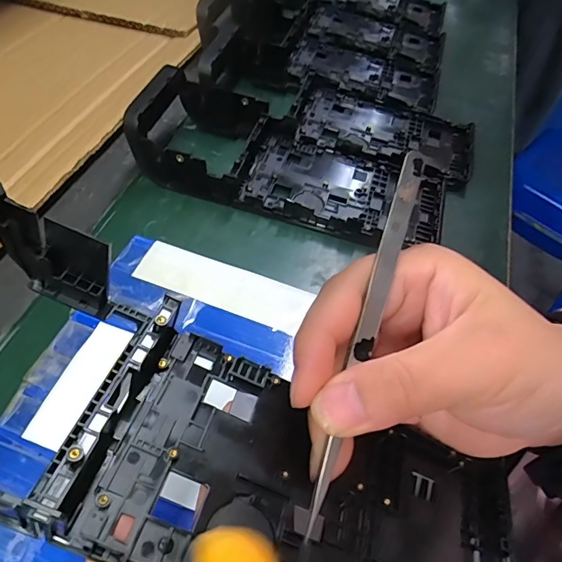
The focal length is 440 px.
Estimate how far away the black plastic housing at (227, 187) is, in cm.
30.3
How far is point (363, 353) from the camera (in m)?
0.146
